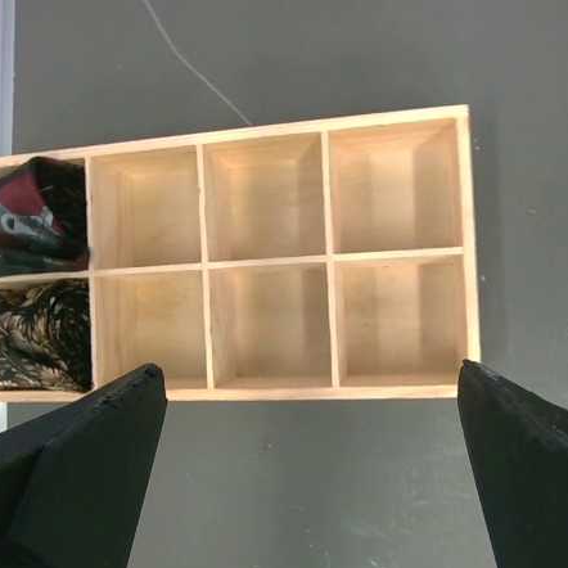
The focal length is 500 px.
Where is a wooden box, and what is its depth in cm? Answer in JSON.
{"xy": [287, 260], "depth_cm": 29.0}
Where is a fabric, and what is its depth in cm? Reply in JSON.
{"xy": [30, 334], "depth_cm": 29.1}
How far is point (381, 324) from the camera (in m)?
0.330
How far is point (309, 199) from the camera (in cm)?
33.9
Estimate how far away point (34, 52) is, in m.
0.384
